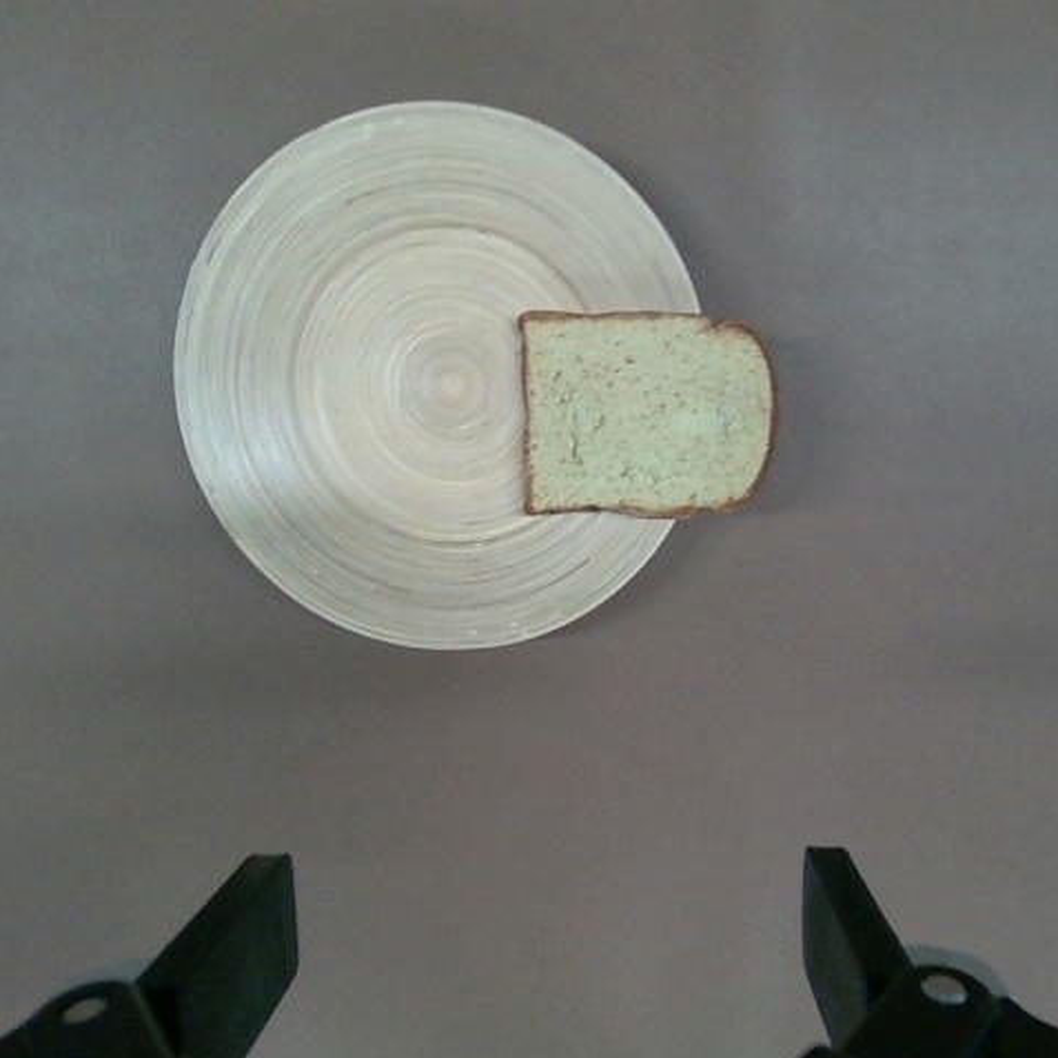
Q1. Let's figure out how wide the bread at pixel x=642, y=415 is. No need to be exact.
A1. 0.14m

Q2. Depth of the plate at pixel x=358, y=378 from the viewer? No need to be exact.
A2. 0.51m

Q3. please estimate depth for the bread at pixel x=642, y=415
No need to be exact.
A3. 0.47m

